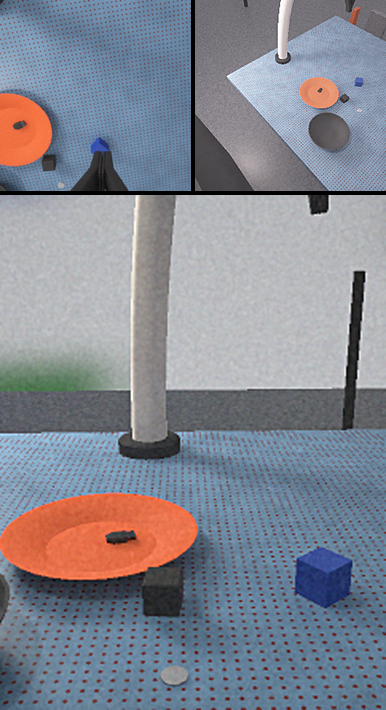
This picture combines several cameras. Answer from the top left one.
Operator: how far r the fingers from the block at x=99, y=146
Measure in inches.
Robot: approx. 12.3in
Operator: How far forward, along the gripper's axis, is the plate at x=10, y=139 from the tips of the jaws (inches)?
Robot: approx. 10.9in
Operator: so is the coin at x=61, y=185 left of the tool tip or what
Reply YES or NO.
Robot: YES
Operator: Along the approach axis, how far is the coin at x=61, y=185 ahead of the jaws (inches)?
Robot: approx. 11.5in
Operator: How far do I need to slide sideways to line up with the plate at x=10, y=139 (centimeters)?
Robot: left: 23.9cm
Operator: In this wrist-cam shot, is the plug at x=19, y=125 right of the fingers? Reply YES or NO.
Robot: NO
